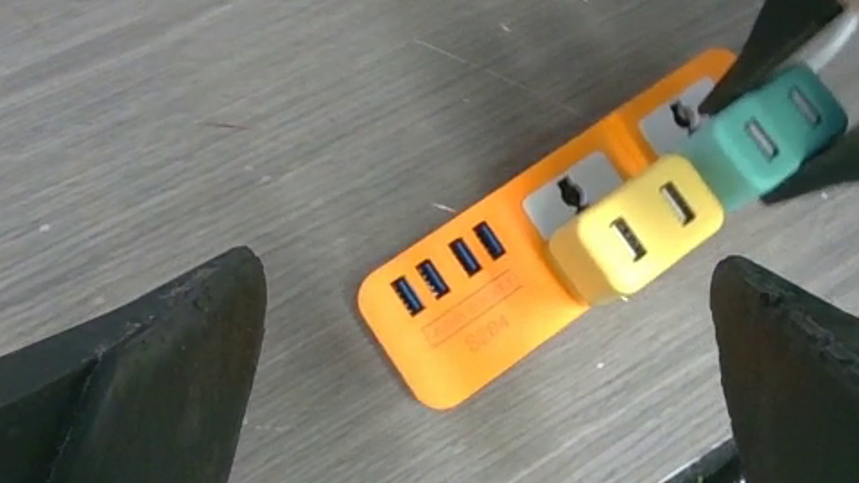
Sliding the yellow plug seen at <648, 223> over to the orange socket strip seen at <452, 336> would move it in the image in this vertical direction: down.
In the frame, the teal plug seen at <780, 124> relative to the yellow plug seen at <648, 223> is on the right.
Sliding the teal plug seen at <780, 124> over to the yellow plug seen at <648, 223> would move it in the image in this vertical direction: down.
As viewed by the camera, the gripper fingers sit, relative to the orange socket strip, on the right.
